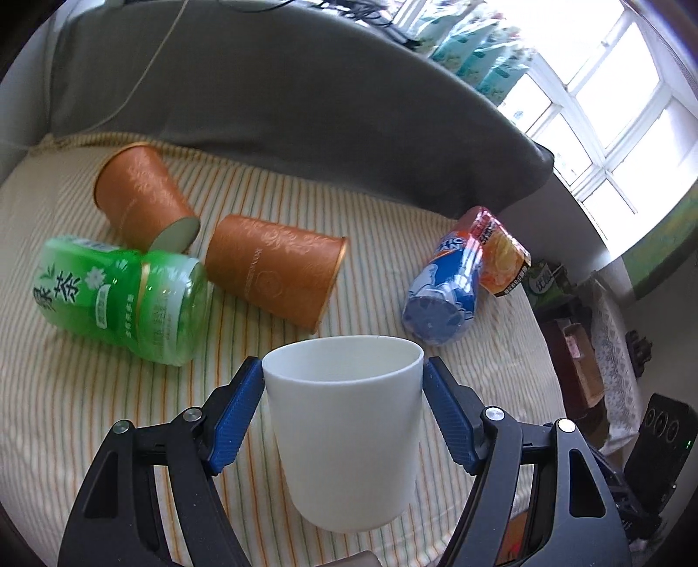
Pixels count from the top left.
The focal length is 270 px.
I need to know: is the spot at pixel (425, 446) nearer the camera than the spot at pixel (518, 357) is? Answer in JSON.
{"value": true}

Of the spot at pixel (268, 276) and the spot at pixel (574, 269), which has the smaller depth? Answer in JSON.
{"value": "spot at pixel (268, 276)"}

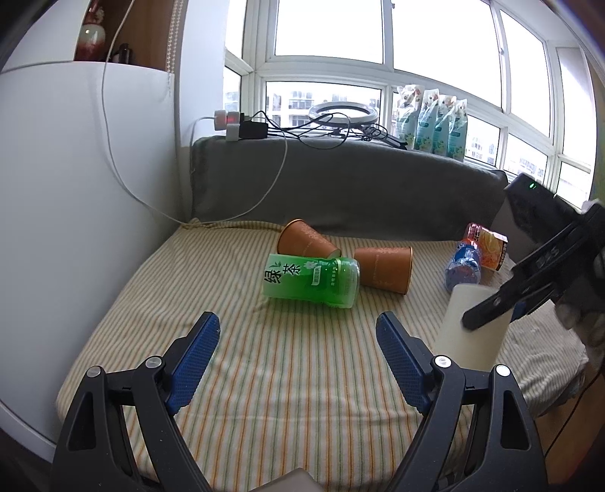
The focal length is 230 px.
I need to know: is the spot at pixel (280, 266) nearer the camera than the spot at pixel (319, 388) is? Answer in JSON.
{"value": false}

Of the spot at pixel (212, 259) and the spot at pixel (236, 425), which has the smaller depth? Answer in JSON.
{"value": "spot at pixel (236, 425)"}

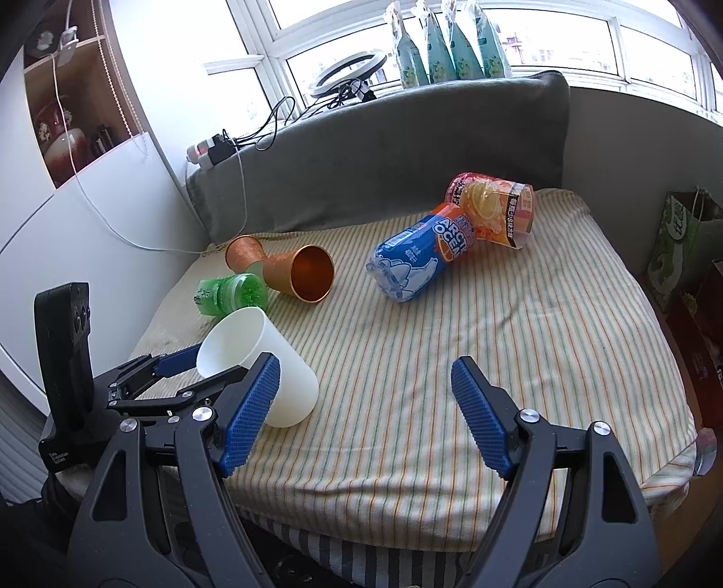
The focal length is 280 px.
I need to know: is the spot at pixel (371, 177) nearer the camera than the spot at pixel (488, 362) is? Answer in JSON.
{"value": false}

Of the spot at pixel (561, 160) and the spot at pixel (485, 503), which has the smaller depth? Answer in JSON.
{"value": "spot at pixel (485, 503)"}

